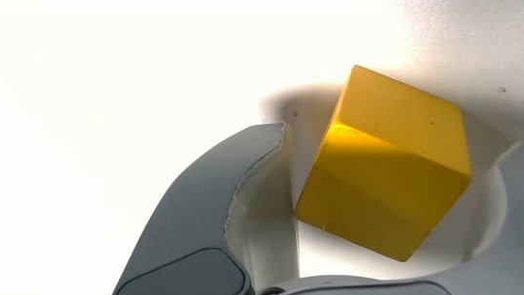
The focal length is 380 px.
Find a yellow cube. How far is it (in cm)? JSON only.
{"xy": [386, 172], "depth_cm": 10.1}
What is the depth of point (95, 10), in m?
0.14
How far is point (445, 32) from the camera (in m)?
0.12
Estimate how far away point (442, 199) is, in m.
0.10
